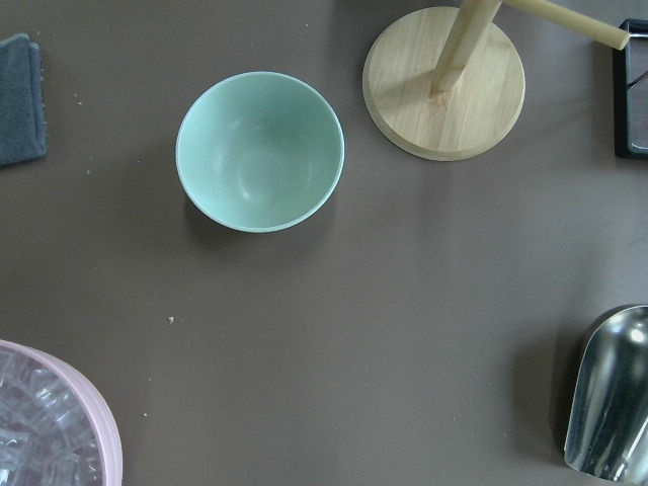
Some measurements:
What depth would a depth sensor at the camera report for pixel x=155, y=334? (Unit: inches)
15.9 in.
Is pixel x=334, y=93 out past 9 in from the camera? True or false?
True.
How far does the camera sit from pixel x=355, y=25? (Unit: inches)
17.9 in.
Estimate how far from the lens pixel x=137, y=112 is. (Unit: inches)
17.3 in.
